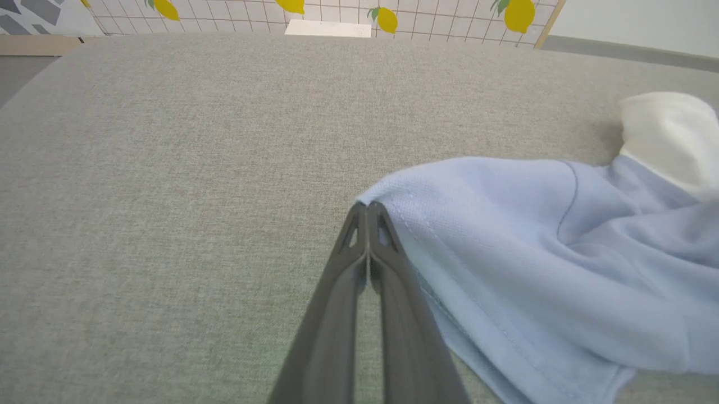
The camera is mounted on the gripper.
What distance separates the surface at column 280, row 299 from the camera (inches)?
5 inches.

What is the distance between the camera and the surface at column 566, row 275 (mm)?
108 millimeters.

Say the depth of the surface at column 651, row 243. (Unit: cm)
12 centimeters.

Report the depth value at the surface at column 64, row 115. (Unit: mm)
205 millimeters.

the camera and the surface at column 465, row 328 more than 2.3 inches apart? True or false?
True.

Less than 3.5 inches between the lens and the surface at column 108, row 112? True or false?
False.

